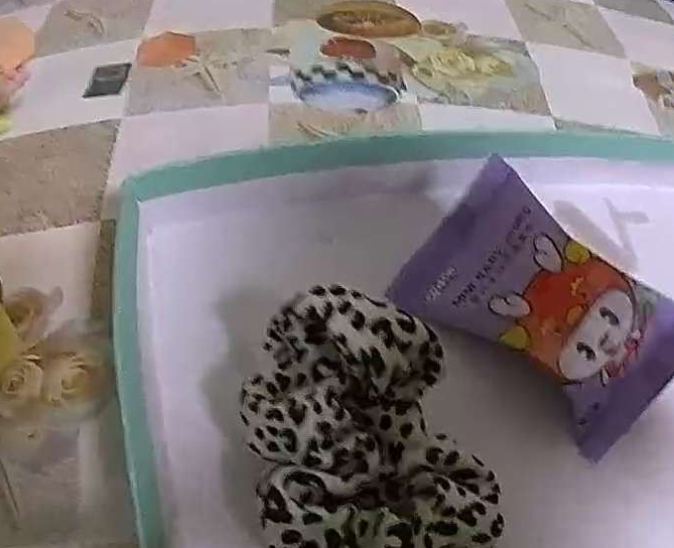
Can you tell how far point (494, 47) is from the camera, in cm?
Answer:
Roughly 31 centimetres.
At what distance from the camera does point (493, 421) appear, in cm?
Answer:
It's about 19 centimetres away.
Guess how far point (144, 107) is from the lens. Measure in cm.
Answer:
Depth: 27 centimetres.
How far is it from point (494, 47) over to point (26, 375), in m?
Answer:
Roughly 0.27 metres in a straight line.
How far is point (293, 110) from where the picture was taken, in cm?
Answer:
The depth is 27 centimetres.
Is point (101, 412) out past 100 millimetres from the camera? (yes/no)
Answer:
Yes
